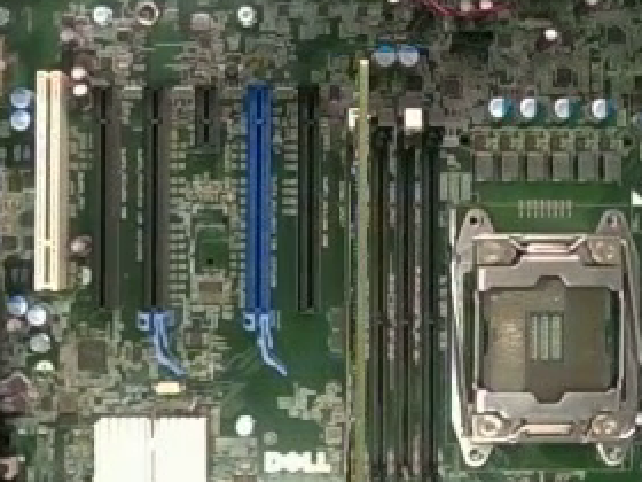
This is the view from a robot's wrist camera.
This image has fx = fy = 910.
> Distance of point (x=533, y=366) relative to point (x=622, y=432)?
a) 176mm
b) 88mm
c) 44mm
c
> From the camera, how far is point (x=482, y=24)?
a) 363mm
b) 190mm
a
> What's the camera depth reading for point (x=12, y=120)?
a) 354mm
b) 202mm
c) 622mm
d) 115mm
a
> Estimate the true distance between point (x=248, y=370) and point (x=12, y=120).
a) 63mm
b) 637mm
c) 136mm
d) 295mm
c
> What's the camera's distance to point (x=533, y=366)?
a) 363mm
b) 214mm
c) 126mm
d) 75mm
a
> Checking: how far is point (x=448, y=244) from my camera right now?
a) 360mm
b) 223mm
c) 138mm
a
